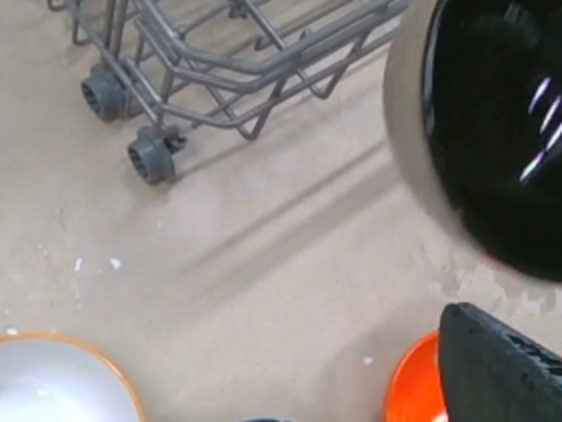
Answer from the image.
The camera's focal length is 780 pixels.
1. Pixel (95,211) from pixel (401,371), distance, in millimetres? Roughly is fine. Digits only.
205
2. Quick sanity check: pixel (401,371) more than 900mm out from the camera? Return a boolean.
false
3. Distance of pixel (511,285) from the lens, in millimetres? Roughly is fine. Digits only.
531
